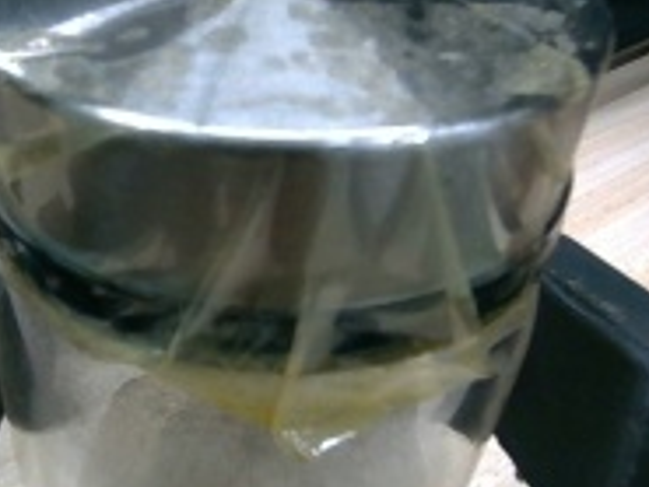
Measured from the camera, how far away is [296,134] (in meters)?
0.044

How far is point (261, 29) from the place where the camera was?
5.4cm

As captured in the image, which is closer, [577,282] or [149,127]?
[149,127]

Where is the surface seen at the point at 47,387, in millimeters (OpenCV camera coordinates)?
(-24, 13, 64)

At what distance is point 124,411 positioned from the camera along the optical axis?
5.9 cm

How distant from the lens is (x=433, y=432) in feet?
0.217

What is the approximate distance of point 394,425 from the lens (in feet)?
0.202

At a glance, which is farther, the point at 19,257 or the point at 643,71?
the point at 643,71

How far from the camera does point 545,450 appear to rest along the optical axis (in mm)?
89

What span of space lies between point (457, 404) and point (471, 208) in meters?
0.021

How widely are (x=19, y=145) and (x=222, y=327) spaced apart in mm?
19

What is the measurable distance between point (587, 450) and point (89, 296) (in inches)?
2.12

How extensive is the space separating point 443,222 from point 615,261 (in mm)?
193

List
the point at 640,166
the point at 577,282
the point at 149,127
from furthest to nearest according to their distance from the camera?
the point at 640,166, the point at 577,282, the point at 149,127

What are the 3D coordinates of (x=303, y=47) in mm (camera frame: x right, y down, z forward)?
(-2, -13, 52)

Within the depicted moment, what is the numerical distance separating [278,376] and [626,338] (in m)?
0.039

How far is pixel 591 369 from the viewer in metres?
0.081

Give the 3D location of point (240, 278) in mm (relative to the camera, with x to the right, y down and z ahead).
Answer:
(-6, 2, 49)

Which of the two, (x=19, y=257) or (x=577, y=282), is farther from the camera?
(x=577, y=282)

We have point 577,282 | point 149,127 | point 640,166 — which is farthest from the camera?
point 640,166

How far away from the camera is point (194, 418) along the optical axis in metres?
0.057

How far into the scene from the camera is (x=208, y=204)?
46mm
